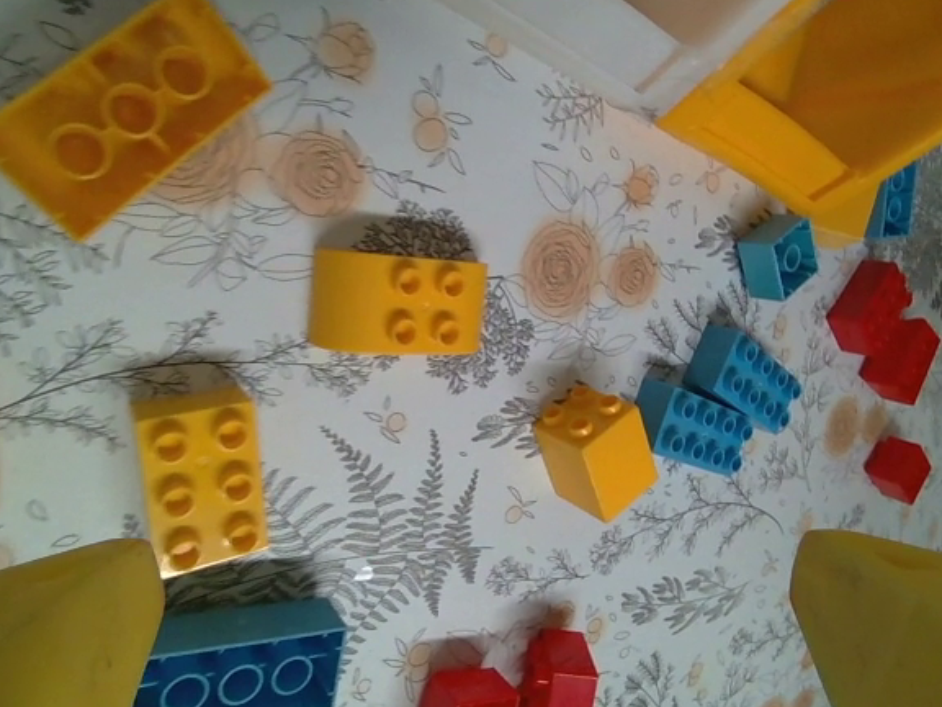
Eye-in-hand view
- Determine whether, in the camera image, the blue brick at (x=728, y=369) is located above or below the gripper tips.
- above
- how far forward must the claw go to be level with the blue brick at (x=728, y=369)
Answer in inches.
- 7.6 inches
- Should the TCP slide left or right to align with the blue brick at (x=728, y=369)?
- right
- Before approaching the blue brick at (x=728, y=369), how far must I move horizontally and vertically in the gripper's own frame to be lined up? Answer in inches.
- right: 4.8 inches and down: 3.0 inches
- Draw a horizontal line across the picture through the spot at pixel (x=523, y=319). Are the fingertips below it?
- yes
